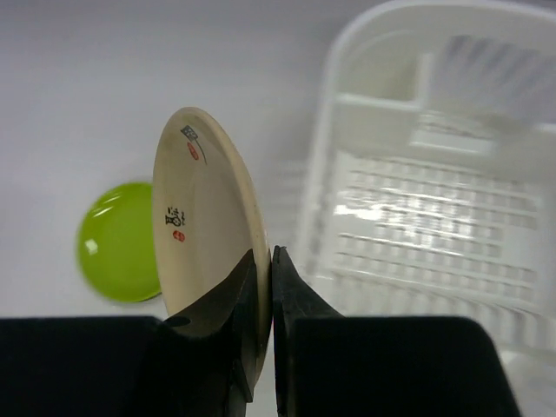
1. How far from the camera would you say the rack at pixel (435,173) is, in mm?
Roughly 452 mm.
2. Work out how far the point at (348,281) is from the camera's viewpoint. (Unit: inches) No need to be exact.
That's 17 in.
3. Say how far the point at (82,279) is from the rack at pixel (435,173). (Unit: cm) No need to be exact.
Around 49 cm, point to point.
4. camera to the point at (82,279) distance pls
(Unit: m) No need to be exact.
I'd say 0.46 m.
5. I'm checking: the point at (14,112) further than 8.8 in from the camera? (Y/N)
Y
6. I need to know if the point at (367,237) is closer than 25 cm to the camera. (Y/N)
N
